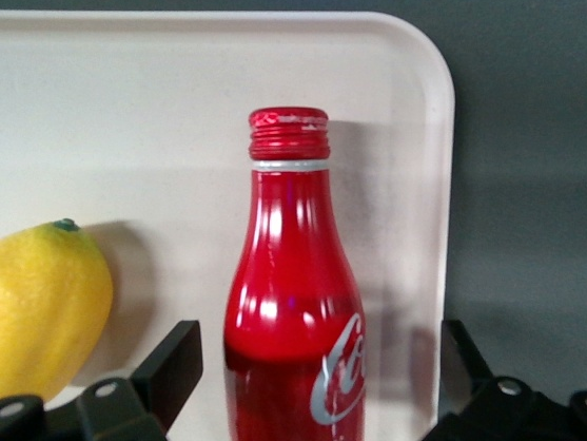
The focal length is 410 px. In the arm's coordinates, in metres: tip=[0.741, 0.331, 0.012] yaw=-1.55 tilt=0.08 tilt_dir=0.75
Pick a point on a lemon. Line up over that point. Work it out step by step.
Lemon: pixel (46, 305)
Where the gripper would land: (316, 327)
Error right in the picture: about -0.092 m
Error up in the picture: about 0.015 m
Picture right, in the arm's axes = (cos(yaw), sin(yaw)) = (cos(-1.55), sin(-1.55)) = (0.021, -1.000)
Picture up, in the arm's axes = (-sin(yaw), cos(yaw)) = (1.000, 0.021)
Move = error right * picture right + error up * picture up = -0.092 * (0.021, -1.000) + 0.015 * (1.000, 0.021) = (0.013, 0.092) m
New position = tip + move = (0.741, 0.331) + (0.013, 0.092) = (0.754, 0.423) m
Distance to move = sqrt(0.013^2 + 0.092^2) = 0.093 m
Lined up before moving (within 0.02 m)? 0.093 >= 0.02, so no
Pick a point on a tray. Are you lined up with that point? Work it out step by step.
Tray: pixel (148, 114)
Where the gripper would land: (316, 327)
Error right in the picture: about -0.074 m
Error up in the picture: about 0.085 m
Picture right, in the arm's axes = (cos(yaw), sin(yaw)) = (cos(-1.55), sin(-1.55)) = (0.021, -1.000)
Picture up, in the arm's axes = (-sin(yaw), cos(yaw)) = (1.000, 0.021)
Move = error right * picture right + error up * picture up = -0.074 * (0.021, -1.000) + 0.085 * (1.000, 0.021) = (0.083, 0.076) m
New position = tip + move = (0.741, 0.331) + (0.083, 0.076) = (0.824, 0.407) m
Distance to move = sqrt(0.083^2 + 0.076^2) = 0.113 m
Lined up (within 0.02 m)? 0.113 >= 0.02, so no
